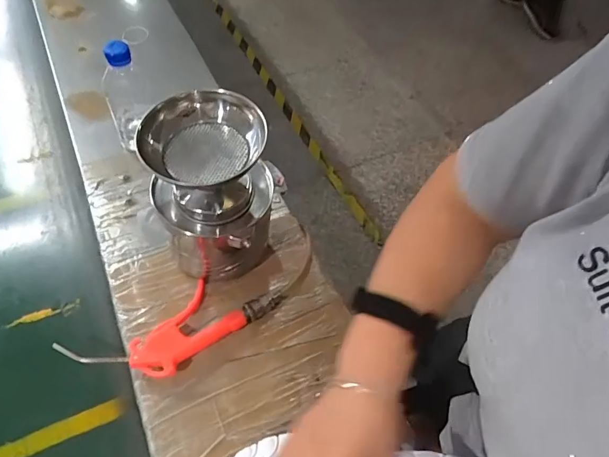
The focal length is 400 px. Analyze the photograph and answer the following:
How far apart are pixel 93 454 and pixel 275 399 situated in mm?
204

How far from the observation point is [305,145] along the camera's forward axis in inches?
70.10

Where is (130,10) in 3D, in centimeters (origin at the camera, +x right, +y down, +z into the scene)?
(-48.3, -60.3, 110.7)

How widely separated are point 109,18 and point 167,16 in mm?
367

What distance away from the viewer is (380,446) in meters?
0.303

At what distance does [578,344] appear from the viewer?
0.203 meters

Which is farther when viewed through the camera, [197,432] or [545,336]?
[197,432]

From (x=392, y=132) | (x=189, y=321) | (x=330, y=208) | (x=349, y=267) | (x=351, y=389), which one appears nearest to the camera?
(x=351, y=389)

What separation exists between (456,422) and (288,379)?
0.179 meters

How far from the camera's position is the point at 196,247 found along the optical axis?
0.476m

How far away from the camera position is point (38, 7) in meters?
0.831

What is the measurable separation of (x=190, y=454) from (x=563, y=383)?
352 mm

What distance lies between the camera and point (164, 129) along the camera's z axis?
1.293ft

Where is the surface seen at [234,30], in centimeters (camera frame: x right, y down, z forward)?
(-46.7, -129.5, 265.8)

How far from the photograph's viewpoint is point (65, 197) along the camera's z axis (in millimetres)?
601

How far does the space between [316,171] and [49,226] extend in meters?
1.232

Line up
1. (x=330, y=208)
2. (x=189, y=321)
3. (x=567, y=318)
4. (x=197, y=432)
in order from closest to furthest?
(x=567, y=318), (x=197, y=432), (x=189, y=321), (x=330, y=208)

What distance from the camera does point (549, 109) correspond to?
0.248 m

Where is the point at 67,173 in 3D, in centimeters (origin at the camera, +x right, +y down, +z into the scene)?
(-37.7, -8.7, 61.8)

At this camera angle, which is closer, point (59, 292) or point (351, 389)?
point (351, 389)

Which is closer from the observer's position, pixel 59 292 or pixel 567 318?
pixel 567 318

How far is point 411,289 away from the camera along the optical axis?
0.347 m

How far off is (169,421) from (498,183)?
38.8cm
